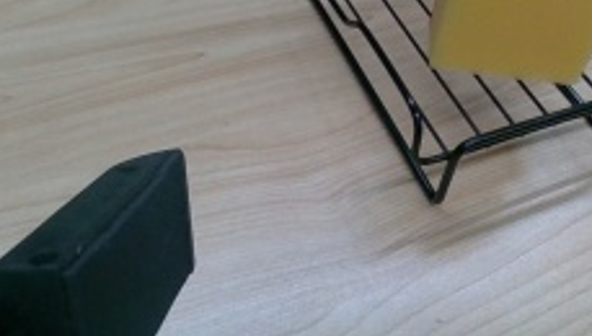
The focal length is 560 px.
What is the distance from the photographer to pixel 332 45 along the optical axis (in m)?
0.306

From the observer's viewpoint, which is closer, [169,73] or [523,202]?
[523,202]

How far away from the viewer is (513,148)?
267 millimetres

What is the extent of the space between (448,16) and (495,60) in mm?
32

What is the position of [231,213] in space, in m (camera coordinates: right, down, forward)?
(-0.027, 0.019, 0.243)

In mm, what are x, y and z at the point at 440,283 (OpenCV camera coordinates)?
(59, 47, 226)

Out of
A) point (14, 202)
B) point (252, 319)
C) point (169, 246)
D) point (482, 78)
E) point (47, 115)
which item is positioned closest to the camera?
point (169, 246)

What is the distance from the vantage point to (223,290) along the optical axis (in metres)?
0.223

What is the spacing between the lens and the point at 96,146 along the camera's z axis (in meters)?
0.262

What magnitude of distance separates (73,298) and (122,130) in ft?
0.684

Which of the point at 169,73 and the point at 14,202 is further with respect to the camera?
the point at 169,73

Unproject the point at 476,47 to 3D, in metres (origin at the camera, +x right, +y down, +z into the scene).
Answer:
(0.078, -0.052, 0.233)

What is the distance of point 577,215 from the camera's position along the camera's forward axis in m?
0.245

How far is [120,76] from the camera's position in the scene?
0.287 metres

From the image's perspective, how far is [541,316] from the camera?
218 millimetres

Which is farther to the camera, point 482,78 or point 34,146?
point 482,78

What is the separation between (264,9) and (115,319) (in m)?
0.268

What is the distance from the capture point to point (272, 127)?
271 millimetres

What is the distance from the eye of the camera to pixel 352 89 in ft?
0.942

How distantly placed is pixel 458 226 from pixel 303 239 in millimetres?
68

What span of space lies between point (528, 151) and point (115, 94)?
0.668 feet

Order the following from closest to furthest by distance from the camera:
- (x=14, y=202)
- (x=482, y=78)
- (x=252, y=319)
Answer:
(x=252, y=319) < (x=14, y=202) < (x=482, y=78)

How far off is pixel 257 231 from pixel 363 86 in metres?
0.099
